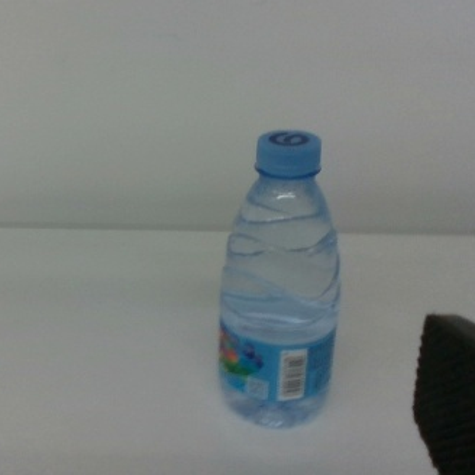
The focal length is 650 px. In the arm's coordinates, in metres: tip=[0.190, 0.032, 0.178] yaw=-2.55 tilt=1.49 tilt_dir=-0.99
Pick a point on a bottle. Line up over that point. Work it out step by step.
Bottle: at (278, 296)
Spot straight below the gripper: below the picture
Error right in the picture ≈ 0.063 m
Error up in the picture ≈ 0.196 m
Picture right, in the arm's axes = (cos(yaw), sin(yaw)) = (cos(-2.55), sin(-2.55)) = (-0.830, -0.558)
Picture up, in the arm's axes = (-sin(yaw), cos(yaw)) = (0.558, -0.830)
Move = error right × picture right + error up × picture up = 0.063 × (-0.830, -0.558) + 0.196 × (0.558, -0.830) = (0.057, -0.198) m
Goal = tip + move = (0.190, 0.032) + (0.057, -0.198) = (0.247, -0.166) m
Length of the move = √(0.057² + (-0.198)²) = 0.206 m
Lined up already (within 0.02 m)? 0.206 ≥ 0.02, so no
